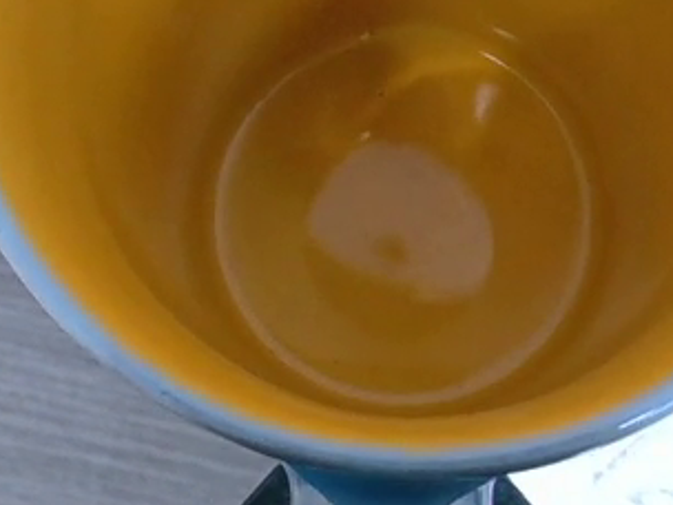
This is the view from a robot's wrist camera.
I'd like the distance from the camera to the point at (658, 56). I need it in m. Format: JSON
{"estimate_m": 0.115}
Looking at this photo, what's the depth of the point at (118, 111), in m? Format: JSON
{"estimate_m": 0.111}
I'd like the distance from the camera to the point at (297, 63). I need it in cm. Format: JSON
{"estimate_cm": 14.6}
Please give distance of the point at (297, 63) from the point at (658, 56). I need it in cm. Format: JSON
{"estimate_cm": 5.4}
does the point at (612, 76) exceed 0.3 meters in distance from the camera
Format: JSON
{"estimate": false}
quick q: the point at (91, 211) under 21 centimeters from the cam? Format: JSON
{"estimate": true}
